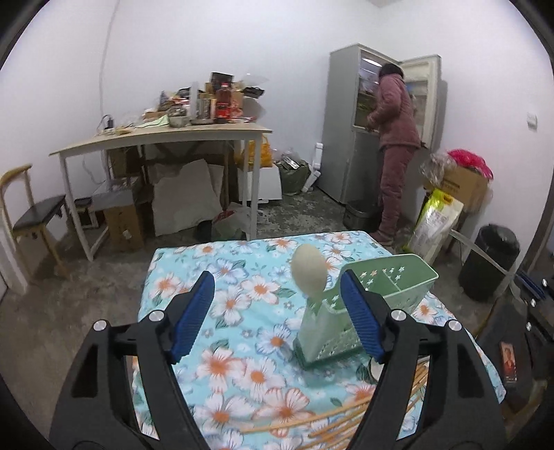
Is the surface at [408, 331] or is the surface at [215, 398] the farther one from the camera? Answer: the surface at [215, 398]
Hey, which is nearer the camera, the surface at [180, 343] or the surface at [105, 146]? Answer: the surface at [180, 343]
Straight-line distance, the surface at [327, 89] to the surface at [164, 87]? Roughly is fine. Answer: 169 centimeters
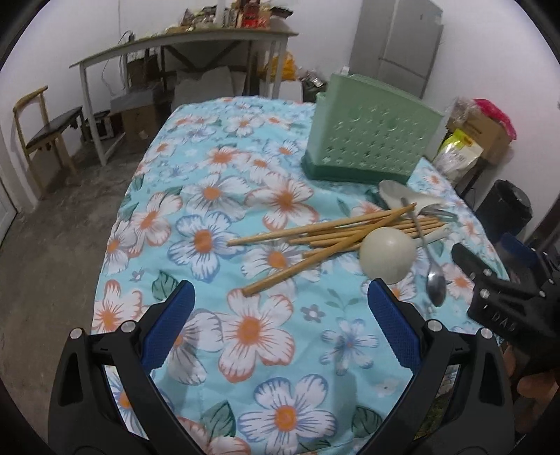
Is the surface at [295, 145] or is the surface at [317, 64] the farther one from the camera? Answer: the surface at [317, 64]
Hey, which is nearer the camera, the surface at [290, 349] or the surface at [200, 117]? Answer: the surface at [290, 349]
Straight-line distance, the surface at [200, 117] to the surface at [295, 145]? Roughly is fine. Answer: 20 centimeters
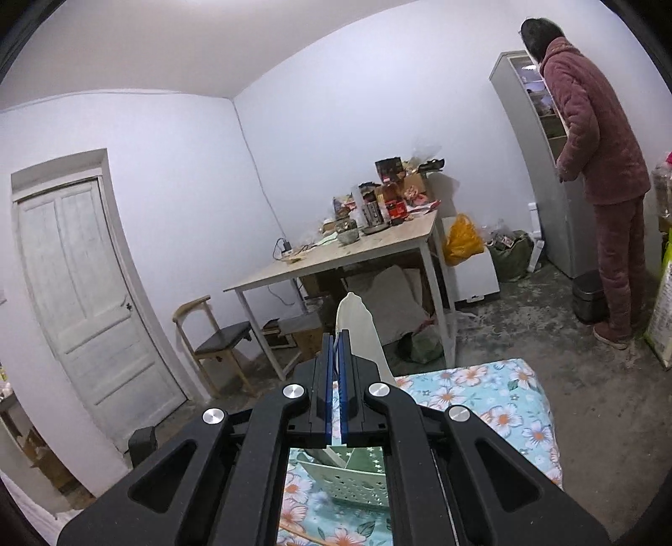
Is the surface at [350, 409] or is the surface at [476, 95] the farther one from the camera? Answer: the surface at [476, 95]
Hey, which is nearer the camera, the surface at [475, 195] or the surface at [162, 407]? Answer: the surface at [162, 407]
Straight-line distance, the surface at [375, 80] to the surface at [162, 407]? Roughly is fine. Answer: 323 centimeters
